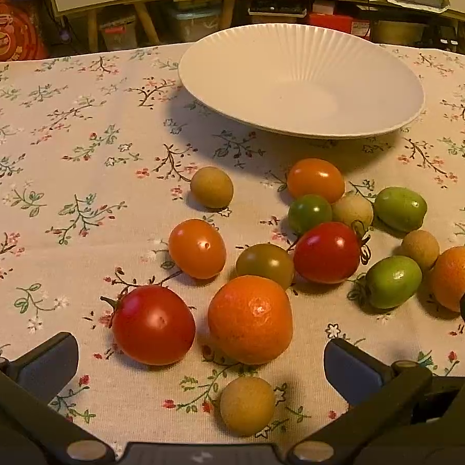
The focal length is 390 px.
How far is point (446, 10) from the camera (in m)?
0.917
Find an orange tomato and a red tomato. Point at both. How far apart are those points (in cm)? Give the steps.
Orange tomato: pixel (196, 245), depth ≈ 20.9 cm
Red tomato: pixel (325, 257), depth ≈ 19.4 cm
Offset in the image plane ≈ 6.8 cm
Depth offset = 20.9 - 19.4 = 1.5 cm
Distance = √(offset in the image plane² + depth offset²) = √(6.8² + 1.5²) = 7.0 cm
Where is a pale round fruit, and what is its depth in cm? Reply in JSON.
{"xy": [248, 399], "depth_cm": 16.0}
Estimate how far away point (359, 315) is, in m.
0.200
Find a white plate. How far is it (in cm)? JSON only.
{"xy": [279, 77], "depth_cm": 33.9}
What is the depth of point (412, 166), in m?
0.260
